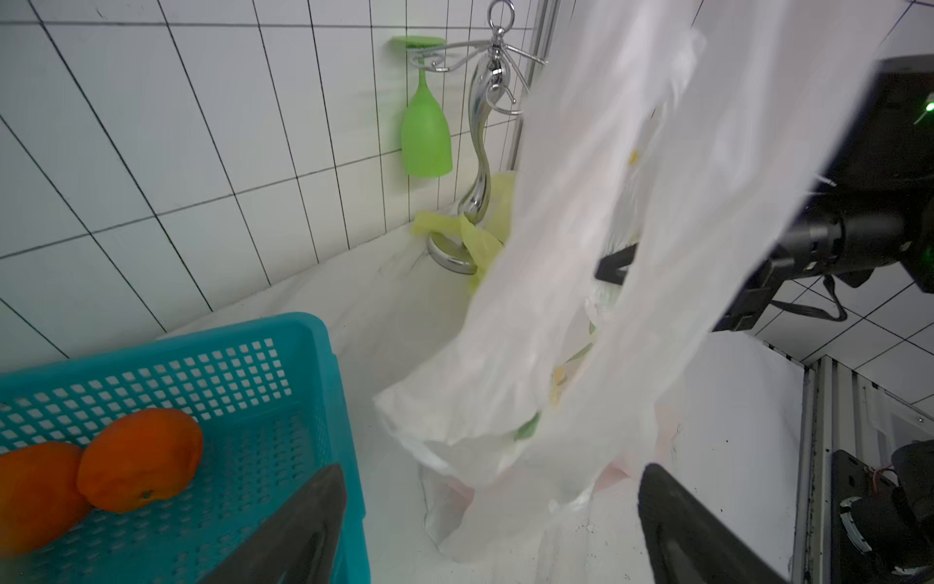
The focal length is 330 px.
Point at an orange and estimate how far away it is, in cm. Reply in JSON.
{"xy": [141, 459], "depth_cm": 26.2}
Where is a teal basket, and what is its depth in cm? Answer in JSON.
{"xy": [251, 378], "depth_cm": 33.9}
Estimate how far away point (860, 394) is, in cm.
53.0
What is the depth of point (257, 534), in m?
0.067
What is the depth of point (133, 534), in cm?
27.8
